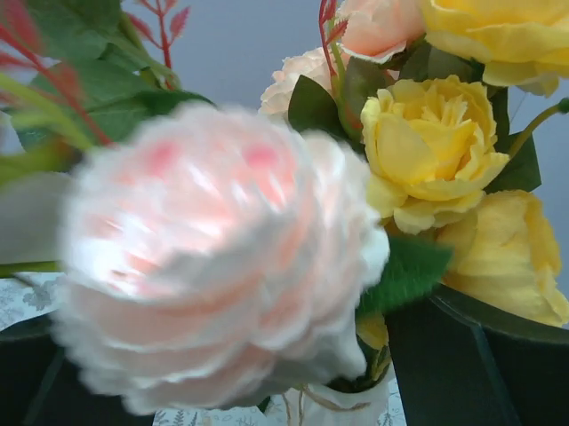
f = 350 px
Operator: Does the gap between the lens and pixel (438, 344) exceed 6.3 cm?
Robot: yes
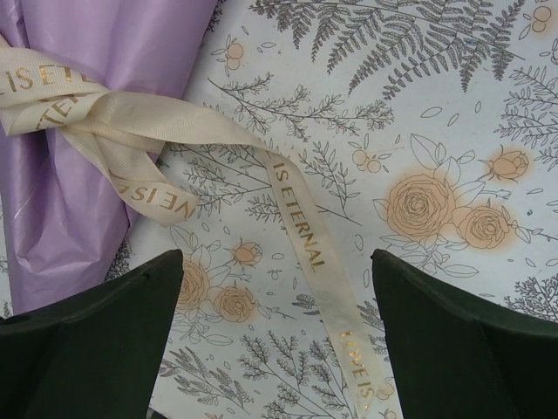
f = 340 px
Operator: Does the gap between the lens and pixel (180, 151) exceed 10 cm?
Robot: yes
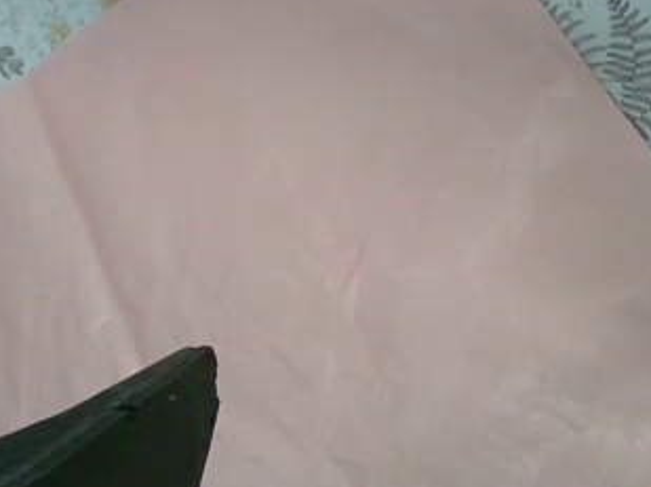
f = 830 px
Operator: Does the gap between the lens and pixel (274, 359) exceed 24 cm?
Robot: yes
